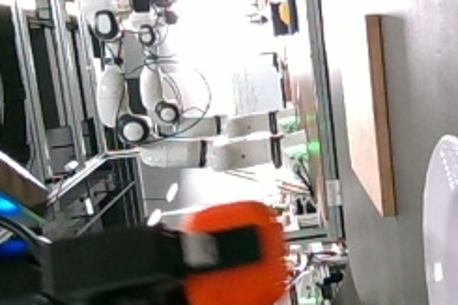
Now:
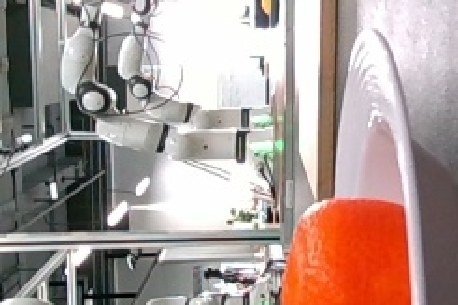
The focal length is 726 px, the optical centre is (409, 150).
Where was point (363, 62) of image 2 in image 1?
[447, 153]
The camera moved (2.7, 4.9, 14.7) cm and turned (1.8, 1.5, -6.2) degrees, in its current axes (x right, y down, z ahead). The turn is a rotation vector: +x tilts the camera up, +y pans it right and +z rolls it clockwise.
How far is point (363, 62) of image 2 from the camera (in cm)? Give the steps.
In image 1: (447, 153)
Lens distortion: small
Corrected for the turn = (447, 153) rotated by (-1.8, -1.5, 6.2) degrees = (426, 179)
Disparity in y = 179 - 62 = 117 px
Pixels from centre = 179 - 150 = 29 px
Depth = (focal length * move down - pixels from centre * move ahead) / disparity = (726 * 4.9 - 29 * 14.7) / 117 = (3557.4 - 426.3) / 117 = 3131.1 / 117 = 26.8 cm
